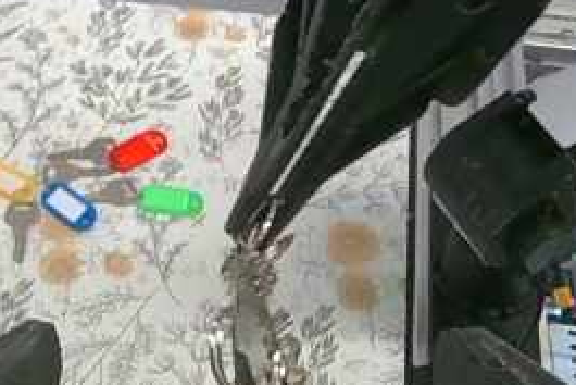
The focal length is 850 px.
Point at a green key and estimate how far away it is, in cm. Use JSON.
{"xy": [155, 199], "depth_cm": 61.5}
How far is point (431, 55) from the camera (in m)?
0.205
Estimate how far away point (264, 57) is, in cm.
71.3
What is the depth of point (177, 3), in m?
0.814
